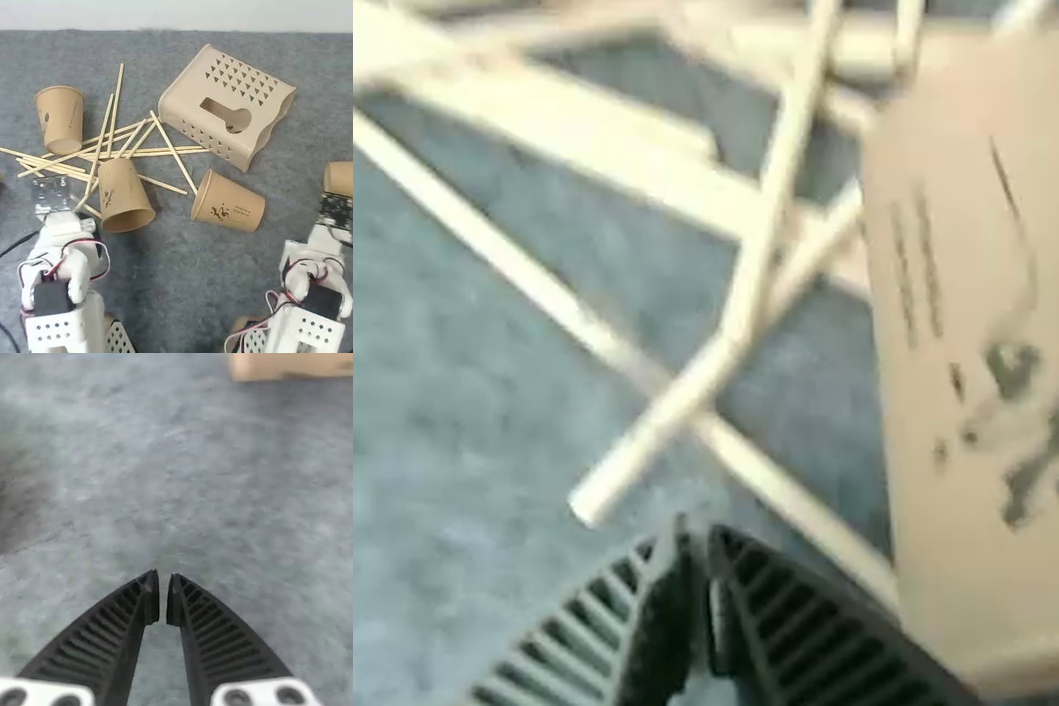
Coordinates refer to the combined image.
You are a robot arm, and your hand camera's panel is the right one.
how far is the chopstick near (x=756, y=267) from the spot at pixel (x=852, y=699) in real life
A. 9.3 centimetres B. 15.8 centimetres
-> A
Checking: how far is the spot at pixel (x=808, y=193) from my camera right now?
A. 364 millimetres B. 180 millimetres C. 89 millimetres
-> B
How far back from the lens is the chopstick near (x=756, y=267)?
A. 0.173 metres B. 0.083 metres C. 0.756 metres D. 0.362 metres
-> A
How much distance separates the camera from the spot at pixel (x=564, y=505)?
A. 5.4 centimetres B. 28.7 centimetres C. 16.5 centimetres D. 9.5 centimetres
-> C
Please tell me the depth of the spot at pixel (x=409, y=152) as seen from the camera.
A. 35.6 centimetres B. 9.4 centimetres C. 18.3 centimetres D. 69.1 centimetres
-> C
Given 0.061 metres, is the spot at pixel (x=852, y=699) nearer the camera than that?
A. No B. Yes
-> A
